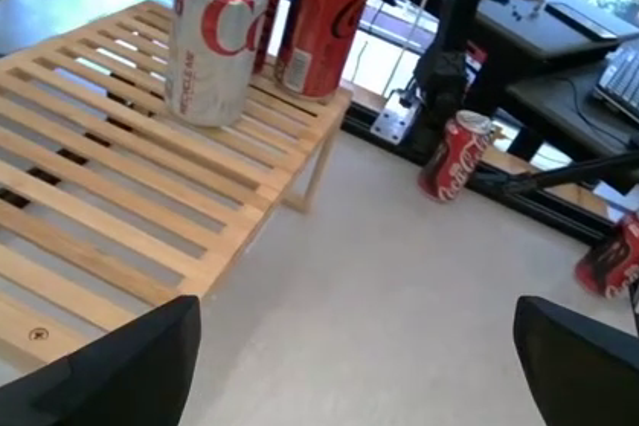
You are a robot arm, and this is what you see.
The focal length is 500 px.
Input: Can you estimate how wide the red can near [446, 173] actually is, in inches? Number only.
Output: 2.3
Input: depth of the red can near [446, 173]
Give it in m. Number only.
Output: 0.694
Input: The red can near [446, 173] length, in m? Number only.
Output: 0.130
